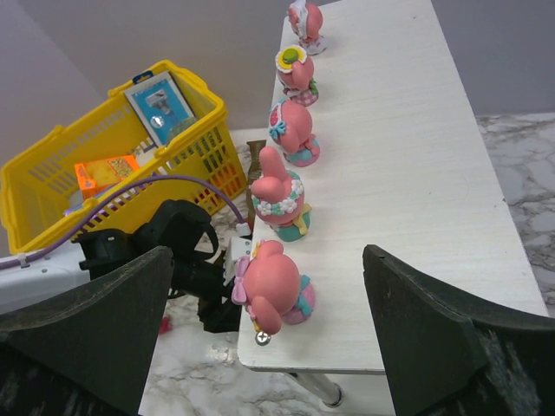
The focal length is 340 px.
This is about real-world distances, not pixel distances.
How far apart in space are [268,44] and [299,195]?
600mm

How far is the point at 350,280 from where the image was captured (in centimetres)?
24.9

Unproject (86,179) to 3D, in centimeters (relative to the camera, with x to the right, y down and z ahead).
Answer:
(-43.4, -6.7, 75.8)

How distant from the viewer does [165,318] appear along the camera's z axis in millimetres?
678

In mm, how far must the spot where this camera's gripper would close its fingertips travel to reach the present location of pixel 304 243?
133

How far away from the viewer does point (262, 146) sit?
78.4 centimetres

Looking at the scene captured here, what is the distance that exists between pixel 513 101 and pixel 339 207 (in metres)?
0.652

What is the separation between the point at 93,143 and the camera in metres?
0.806

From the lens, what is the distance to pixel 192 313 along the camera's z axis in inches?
26.45

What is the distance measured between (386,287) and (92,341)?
0.296 feet

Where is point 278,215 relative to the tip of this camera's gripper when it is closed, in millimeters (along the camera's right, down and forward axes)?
(5, -16, 100)

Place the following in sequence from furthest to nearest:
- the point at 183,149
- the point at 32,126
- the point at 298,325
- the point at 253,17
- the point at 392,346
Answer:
1. the point at 32,126
2. the point at 253,17
3. the point at 183,149
4. the point at 298,325
5. the point at 392,346

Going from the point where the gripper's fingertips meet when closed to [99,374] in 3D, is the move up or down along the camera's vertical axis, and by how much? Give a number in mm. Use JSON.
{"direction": "down", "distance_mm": 24}

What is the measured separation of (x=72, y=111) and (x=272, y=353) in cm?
94.4

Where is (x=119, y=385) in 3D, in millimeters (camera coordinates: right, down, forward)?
(-48, 52, 100)

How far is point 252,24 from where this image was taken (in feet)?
2.324

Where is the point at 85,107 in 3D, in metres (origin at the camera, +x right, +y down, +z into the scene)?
(-0.544, -0.288, 0.944)

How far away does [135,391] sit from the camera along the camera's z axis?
110 mm

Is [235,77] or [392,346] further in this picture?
[235,77]

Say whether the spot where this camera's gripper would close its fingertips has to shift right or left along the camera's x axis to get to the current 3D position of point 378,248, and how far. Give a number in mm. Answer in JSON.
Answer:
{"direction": "right", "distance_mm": 45}

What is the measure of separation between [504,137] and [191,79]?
2.180ft

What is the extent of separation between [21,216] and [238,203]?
428 mm

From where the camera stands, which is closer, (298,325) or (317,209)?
(298,325)

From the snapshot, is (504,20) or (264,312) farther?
(504,20)

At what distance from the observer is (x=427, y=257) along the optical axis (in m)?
0.242

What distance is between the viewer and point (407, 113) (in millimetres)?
328

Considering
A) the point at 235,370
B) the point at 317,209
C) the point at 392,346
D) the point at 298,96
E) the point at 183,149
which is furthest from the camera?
the point at 183,149
